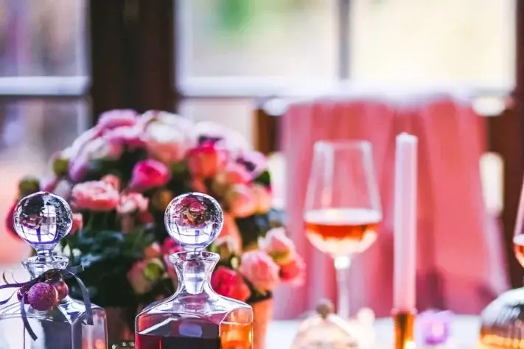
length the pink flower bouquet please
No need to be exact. 0.3 m
